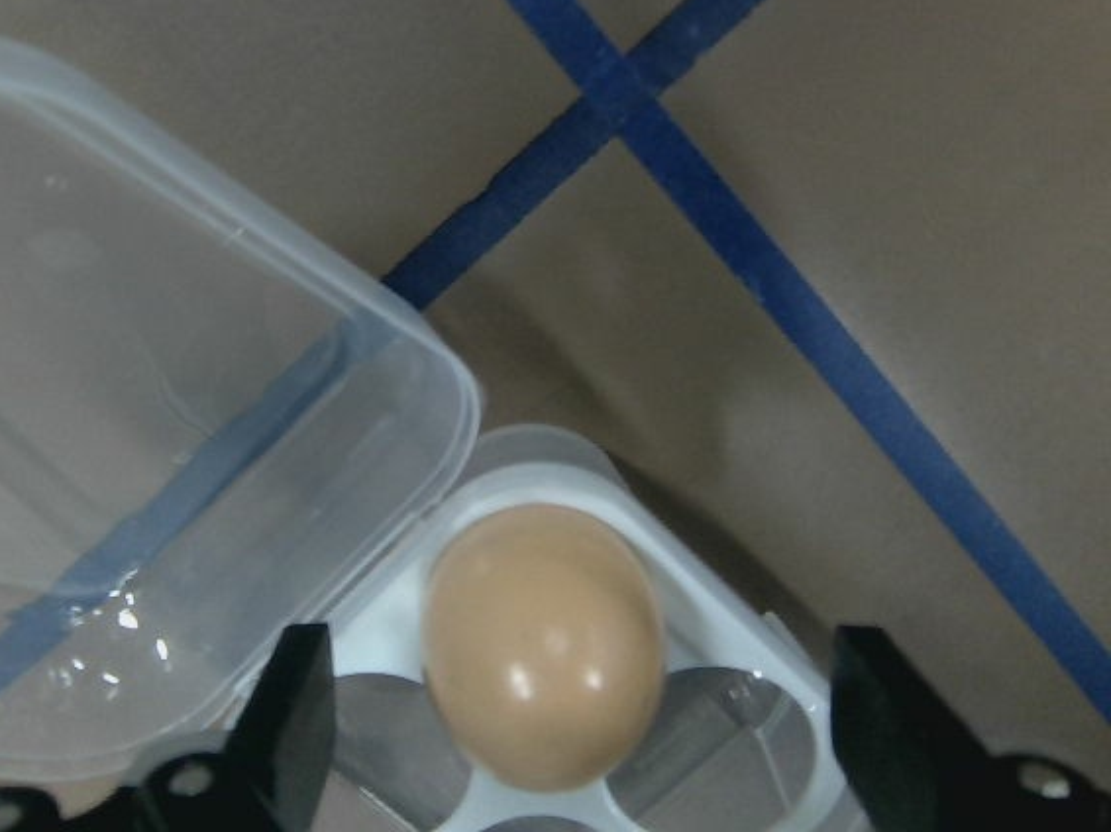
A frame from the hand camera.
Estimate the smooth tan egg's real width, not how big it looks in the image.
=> Approximately 3.8 centimeters.
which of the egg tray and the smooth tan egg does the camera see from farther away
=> The egg tray, it's more distant.
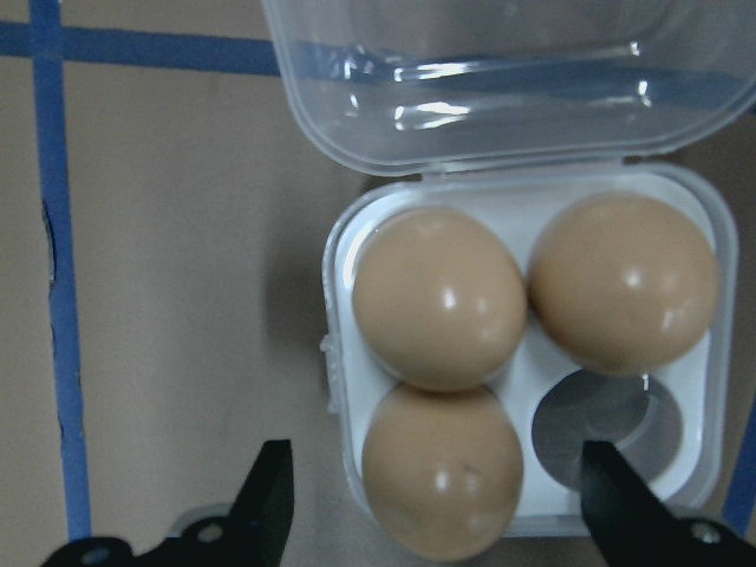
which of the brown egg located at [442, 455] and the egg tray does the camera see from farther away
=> The egg tray, it's more distant.
